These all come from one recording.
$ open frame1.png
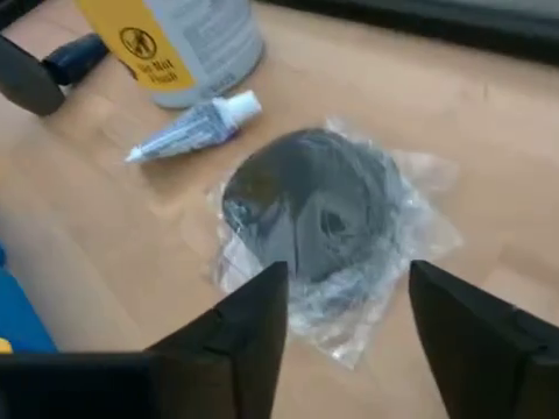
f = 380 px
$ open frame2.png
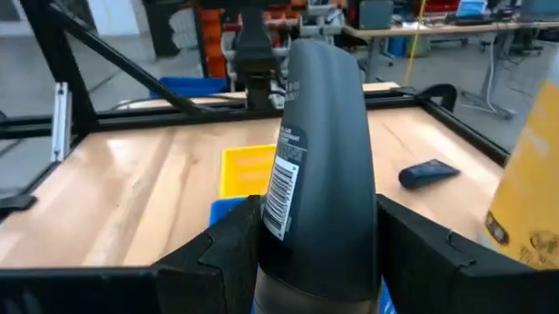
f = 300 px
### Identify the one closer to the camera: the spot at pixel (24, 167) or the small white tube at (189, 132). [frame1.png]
The nearer one is the small white tube at (189, 132).

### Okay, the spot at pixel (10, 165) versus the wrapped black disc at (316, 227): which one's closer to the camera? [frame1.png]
I'd say the wrapped black disc at (316, 227).

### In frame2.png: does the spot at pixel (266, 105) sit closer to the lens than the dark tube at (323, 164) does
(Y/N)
N.

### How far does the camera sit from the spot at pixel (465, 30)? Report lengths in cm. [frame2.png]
216.9 centimetres.

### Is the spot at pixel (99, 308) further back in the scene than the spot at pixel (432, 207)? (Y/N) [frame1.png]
Y.

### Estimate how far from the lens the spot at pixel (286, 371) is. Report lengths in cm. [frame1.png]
16.7 centimetres, roughly.

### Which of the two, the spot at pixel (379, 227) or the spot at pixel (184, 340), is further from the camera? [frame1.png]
The spot at pixel (379, 227) is more distant.

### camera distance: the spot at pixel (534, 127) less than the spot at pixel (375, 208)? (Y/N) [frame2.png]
N.

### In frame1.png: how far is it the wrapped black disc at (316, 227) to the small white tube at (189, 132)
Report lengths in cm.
About 12.1 centimetres apart.

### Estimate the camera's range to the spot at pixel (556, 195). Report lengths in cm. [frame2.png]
Around 23.7 centimetres.

